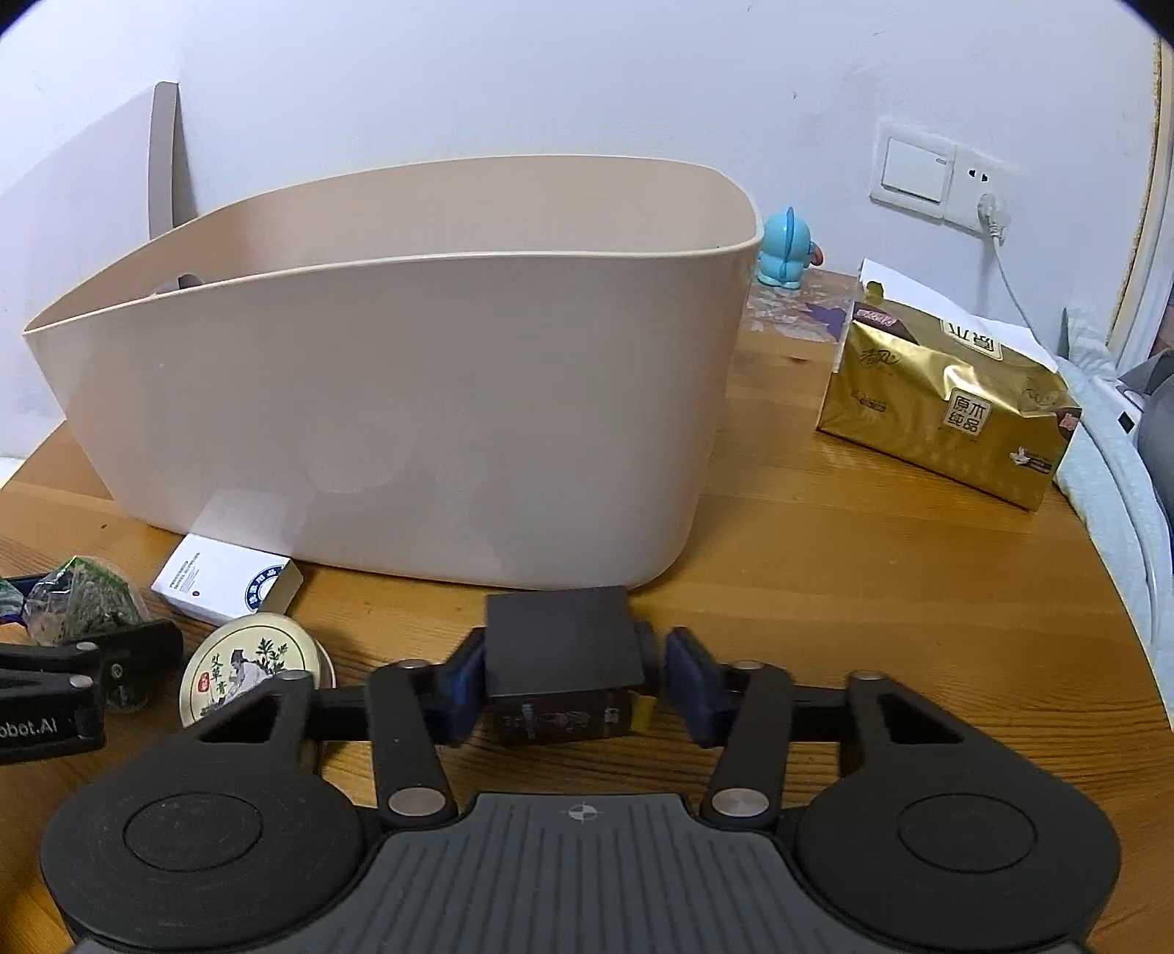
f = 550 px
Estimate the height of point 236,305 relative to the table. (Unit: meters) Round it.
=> It's 0.11 m up.
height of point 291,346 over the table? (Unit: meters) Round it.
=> It's 0.10 m up.
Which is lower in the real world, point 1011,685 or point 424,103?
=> Point 1011,685 is lower.
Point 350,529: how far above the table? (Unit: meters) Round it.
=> It's 0.03 m up.
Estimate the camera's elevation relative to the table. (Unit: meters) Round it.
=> It's 0.15 m up.
